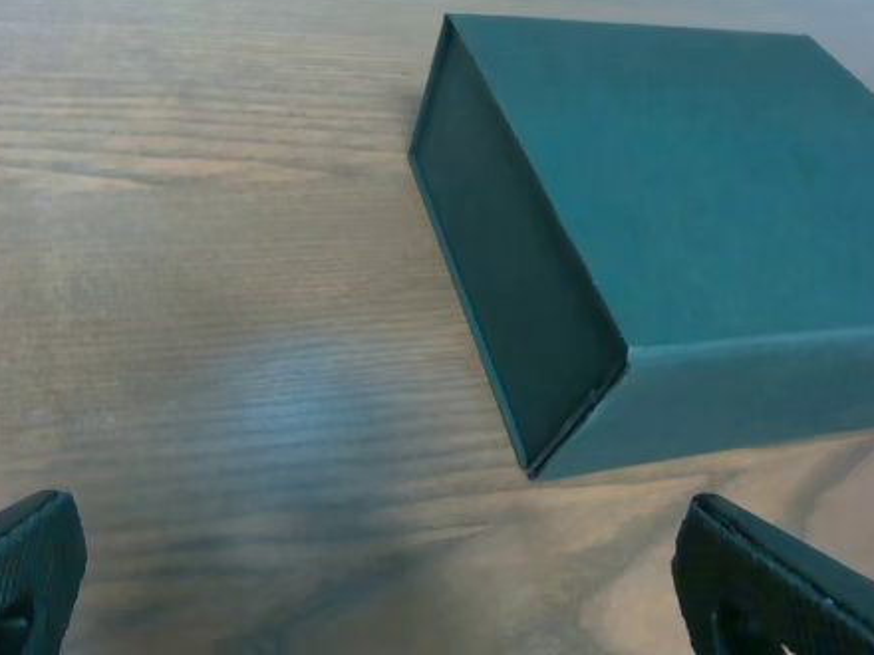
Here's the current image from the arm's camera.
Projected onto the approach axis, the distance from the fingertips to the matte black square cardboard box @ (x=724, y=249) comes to 12.6 cm.
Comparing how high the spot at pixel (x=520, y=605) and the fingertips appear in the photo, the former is lower.
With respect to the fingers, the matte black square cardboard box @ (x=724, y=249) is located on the right.
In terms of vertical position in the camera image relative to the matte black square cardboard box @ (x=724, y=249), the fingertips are further down.
